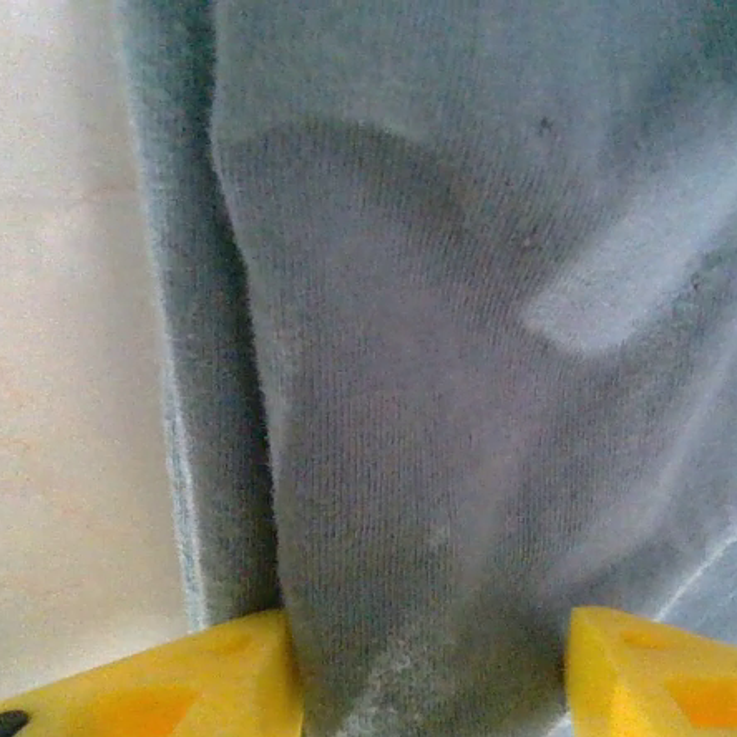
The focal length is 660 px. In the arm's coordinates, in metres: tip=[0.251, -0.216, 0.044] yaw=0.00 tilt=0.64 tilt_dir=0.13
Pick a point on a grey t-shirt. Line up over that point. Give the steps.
Grey t-shirt: pixel (560, 299)
Spot straight below the gripper: (436, 640)
Offset right in the image ≈ 0.020 m
Offset up in the image ≈ 0.047 m
Image right, in the arm's axes = (cos(yaw), sin(yaw)) = (cos(0.00), sin(0.00)) = (1.000, 0.000)
Image up, in the arm's axes = (-sin(yaw), cos(yaw)) = (0.000, 1.000)
Move = offset right · image right + offset up · image up = 0.020 · (1.000, 0.000) + 0.047 · (0.000, 1.000) = (0.020, 0.047) m
Target = tip + move = (0.251, -0.216) + (0.020, 0.047) = (0.271, -0.169) m
Distance to move = √(0.020² + 0.047²) = 0.051 m
Lined up to begin with (within 0.02 m)? 0.051 ≥ 0.02, so no
